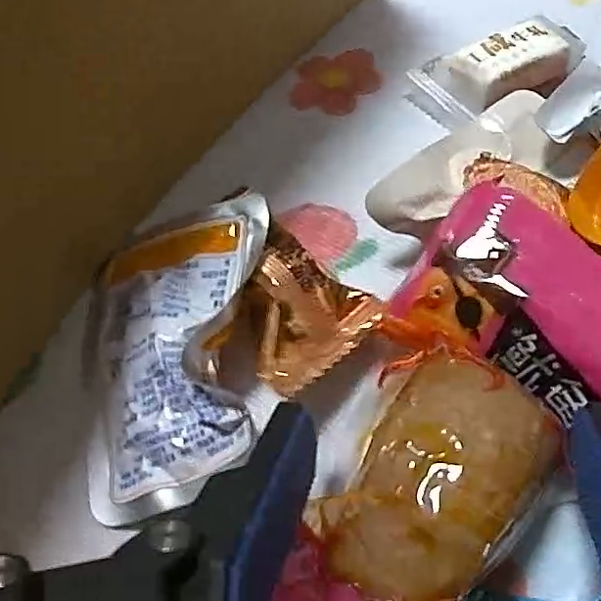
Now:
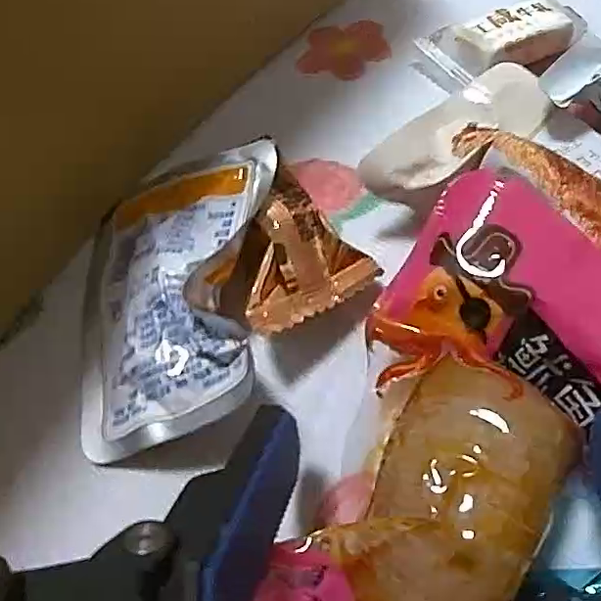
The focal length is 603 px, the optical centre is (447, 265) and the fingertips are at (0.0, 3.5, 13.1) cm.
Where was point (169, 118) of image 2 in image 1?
[161, 160]
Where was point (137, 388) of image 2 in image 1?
[142, 453]
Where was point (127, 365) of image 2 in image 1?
[130, 431]
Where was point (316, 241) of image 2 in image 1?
[318, 290]
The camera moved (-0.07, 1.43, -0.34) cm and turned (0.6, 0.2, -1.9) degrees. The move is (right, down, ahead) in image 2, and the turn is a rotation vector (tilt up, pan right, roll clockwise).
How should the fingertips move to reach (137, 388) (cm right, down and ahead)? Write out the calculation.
In image 1: (142, 453)
Lens distortion: too large to triangulate
Depth by eye: about 12.4 cm
Right of the camera: about -7.2 cm
Down from the camera: about 2.8 cm
From the fingertips = (right, down, depth) - fingertips = (-7.2, 2.8, 12.4) - (0.0, 3.5, 13.1) = (-7.2, -0.7, -0.7) cm
Between the fingers? no
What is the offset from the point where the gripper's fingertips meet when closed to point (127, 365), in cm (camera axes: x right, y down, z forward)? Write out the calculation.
In image 1: (130, 431)
Lens distortion: too large to triangulate
Depth by eye: about 12.7 cm
Right of the camera: about -7.6 cm
Down from the camera: about 2.4 cm
From the fingertips = (right, down, depth) - fingertips = (-7.6, 2.4, 12.7) - (0.0, 3.5, 13.1) = (-7.6, -1.1, -0.4) cm
Between the fingers? no
